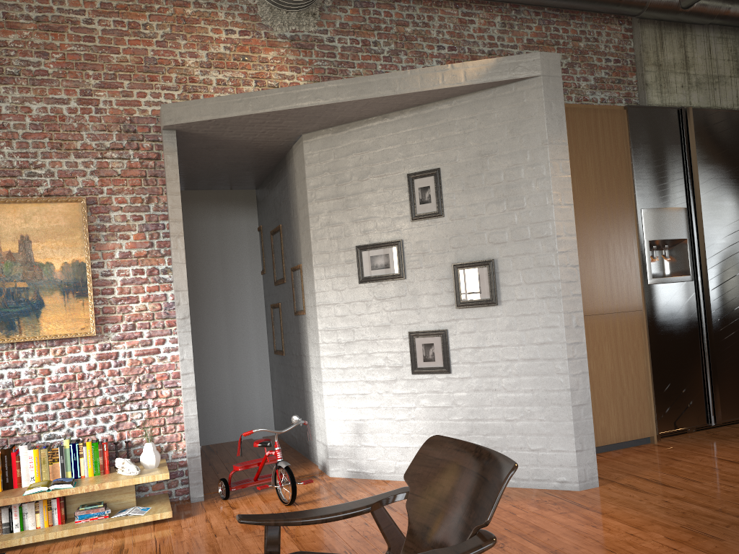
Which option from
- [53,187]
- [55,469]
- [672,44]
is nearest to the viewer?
[55,469]

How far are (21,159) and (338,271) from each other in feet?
8.42

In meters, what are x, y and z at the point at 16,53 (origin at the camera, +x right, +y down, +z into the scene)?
(-2.68, -1.86, 4.86)

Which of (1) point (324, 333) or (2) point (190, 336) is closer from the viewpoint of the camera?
(2) point (190, 336)

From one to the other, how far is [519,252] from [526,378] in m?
0.91

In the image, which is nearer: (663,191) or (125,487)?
(125,487)

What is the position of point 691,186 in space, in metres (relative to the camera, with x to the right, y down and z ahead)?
(2.97, -1.03, 5.91)

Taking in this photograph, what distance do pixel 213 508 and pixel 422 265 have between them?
2438 mm

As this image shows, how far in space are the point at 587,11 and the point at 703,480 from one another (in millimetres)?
4870

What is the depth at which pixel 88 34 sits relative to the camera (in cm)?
505

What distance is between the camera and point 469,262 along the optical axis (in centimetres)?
480

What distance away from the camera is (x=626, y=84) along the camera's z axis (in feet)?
22.7

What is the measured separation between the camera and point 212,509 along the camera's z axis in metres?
4.78

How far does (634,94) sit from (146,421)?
594 cm

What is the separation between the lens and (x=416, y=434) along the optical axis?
16.6ft

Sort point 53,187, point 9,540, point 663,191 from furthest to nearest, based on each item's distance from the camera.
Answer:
1. point 663,191
2. point 53,187
3. point 9,540

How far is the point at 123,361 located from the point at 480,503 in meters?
3.57

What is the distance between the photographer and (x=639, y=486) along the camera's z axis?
4479 mm

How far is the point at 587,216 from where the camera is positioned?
5.53 meters

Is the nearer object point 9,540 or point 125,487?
point 9,540

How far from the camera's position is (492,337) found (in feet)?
15.6

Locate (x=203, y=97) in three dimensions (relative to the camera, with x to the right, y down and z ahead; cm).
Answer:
(-138, -167, 533)

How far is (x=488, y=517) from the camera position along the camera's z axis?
2197mm
